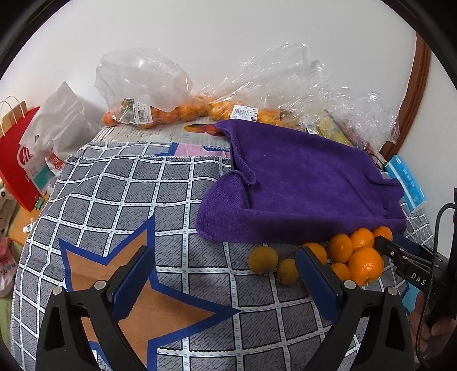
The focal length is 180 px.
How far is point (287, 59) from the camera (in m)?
0.27
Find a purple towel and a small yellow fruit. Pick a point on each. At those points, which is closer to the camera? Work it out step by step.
Purple towel: at (299, 188), depth ≈ 23.9 cm
Small yellow fruit: at (262, 259), depth ≈ 14.7 cm
Depths: 14.7 < 23.9
Closer: small yellow fruit
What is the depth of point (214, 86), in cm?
34.5
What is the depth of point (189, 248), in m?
0.16
